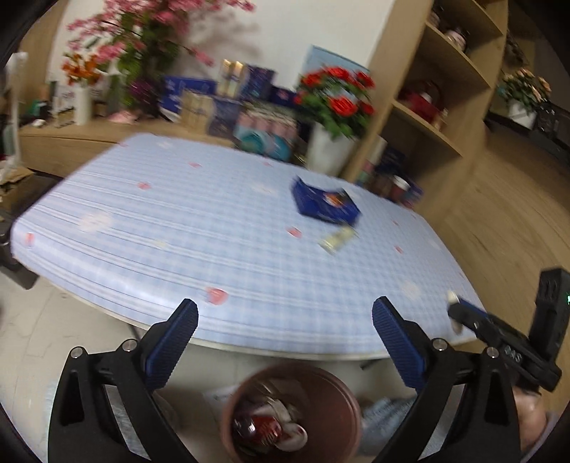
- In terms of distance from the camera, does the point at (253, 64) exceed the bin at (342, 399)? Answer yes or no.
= yes
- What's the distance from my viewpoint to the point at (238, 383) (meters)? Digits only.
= 0.576
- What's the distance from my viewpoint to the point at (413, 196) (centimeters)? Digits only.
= 88.8
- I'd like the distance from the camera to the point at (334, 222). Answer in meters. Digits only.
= 0.505
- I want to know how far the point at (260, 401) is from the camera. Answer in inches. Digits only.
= 18.3
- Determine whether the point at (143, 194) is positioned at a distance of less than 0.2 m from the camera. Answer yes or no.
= no
